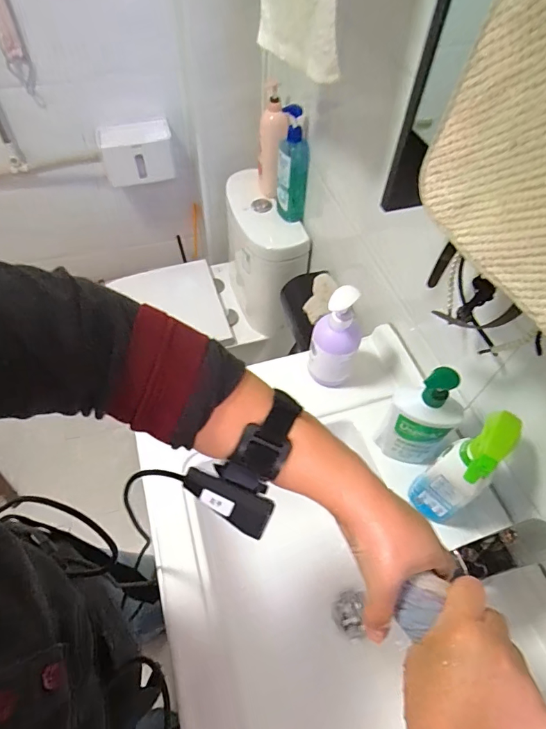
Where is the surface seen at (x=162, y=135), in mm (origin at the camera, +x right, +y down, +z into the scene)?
(-318, -657, 1212)

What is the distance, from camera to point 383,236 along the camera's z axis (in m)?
1.15

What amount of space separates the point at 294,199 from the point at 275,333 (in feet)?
1.26

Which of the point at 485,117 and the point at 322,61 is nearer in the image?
the point at 485,117

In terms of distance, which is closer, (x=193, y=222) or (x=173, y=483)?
(x=173, y=483)

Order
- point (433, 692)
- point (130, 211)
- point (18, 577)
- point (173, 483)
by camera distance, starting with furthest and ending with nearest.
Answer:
1. point (130, 211)
2. point (173, 483)
3. point (433, 692)
4. point (18, 577)

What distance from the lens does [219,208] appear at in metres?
1.46

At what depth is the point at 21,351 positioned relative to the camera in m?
0.24

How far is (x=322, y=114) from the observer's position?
963mm

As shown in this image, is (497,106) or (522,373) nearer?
(497,106)

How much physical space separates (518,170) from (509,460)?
381 millimetres

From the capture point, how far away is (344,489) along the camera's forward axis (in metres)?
0.30

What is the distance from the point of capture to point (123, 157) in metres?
1.21

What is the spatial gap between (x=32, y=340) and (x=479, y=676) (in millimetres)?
346

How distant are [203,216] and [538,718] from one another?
4.829ft

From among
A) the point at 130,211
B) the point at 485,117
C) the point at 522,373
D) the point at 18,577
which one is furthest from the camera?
the point at 130,211

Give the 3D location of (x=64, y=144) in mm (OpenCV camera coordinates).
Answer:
(-586, -616, 1183)

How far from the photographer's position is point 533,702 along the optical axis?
282 mm

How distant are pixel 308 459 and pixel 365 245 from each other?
969 millimetres

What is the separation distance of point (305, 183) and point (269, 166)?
160mm

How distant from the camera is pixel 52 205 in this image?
4.393ft

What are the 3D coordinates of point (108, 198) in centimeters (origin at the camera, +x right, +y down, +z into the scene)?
(-52.3, -52.8, 134.7)

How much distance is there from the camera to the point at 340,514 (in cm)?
31.3
